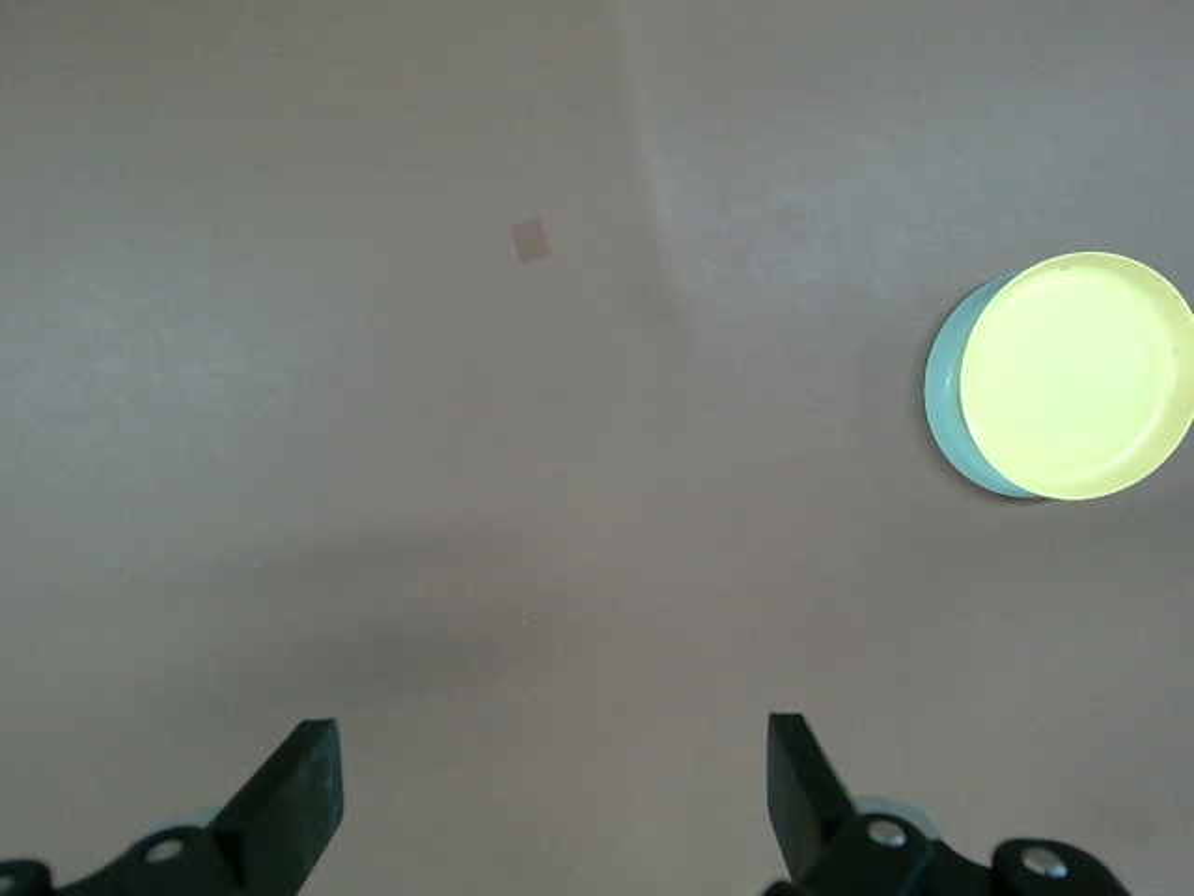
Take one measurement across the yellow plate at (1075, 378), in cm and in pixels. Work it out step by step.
Physical size ≈ 18.3 cm
Opposite edges: (1076, 254), (1076, 499)
Size in the image = 499 - 254 = 245 px
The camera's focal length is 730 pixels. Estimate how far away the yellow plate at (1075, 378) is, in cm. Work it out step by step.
Distance from the camera = focal length × physical size / size in the image = 730 × 18.3 / 245 = 54.5 cm
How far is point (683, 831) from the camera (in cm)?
61.9
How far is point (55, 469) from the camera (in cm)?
58.1
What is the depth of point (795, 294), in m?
0.564
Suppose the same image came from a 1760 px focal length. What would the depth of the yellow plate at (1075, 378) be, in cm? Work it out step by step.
Distance from the camera = focal length × physical size / size in the image = 1760 × 18.3 / 245 = 131.5 cm
